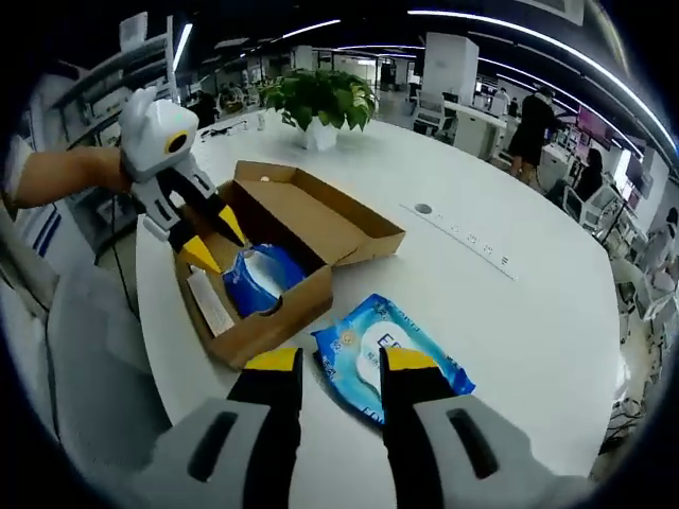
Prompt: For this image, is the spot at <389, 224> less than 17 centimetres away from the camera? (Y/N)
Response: N

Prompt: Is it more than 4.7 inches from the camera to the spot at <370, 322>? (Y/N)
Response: Y

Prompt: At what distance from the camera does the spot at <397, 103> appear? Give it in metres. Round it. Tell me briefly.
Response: From the lens, the spot at <397, 103> is about 4.38 metres away.

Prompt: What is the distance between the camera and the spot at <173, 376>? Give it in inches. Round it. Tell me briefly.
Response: The camera is separated from the spot at <173, 376> by 8 inches.

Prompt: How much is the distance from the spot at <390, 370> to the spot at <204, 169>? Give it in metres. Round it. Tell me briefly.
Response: The estimated distance from the spot at <204, 169> to the spot at <390, 370> is 0.84 metres.

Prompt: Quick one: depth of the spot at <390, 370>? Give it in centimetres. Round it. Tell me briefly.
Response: The spot at <390, 370> sits 8 centimetres from the camera.

